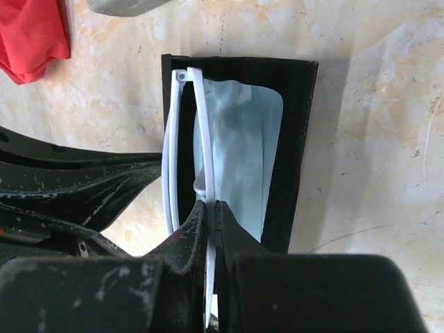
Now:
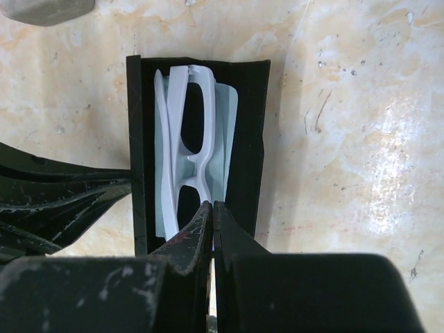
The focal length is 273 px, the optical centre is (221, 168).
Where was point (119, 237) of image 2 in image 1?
hidden
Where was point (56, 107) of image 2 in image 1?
[139, 104]
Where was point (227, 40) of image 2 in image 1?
[352, 34]
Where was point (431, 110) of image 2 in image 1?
out of view
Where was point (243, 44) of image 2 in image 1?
[377, 40]
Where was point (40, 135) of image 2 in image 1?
[124, 131]
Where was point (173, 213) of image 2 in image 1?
hidden
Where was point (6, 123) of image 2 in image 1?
[98, 115]
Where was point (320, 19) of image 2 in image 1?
out of view
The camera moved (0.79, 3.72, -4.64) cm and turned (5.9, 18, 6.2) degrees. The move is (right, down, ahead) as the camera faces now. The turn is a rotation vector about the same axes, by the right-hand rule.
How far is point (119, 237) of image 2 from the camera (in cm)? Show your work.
Same point in image 1: hidden, so can't triangulate
Depth by eye ≈ 26.8 cm
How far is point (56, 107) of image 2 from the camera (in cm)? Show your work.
Same point in image 1: (139, 104)
Lens distortion: small
Without the rotation = (139, 104) rotated by (-5.9, -18, -6.2) degrees = (28, 141)
Parallax in y = 141 - 107 = 34 px
Pixels from centre = 141 - 168 = -27 px
Depth = (focal length · move down - pixels from centre · move ahead) / parallax = (273 · 3.72 - (-27) · (-4.64)) / 34 = (1015.56 - 125.28) / 34 = 890.28 / 34 = 26.2 cm
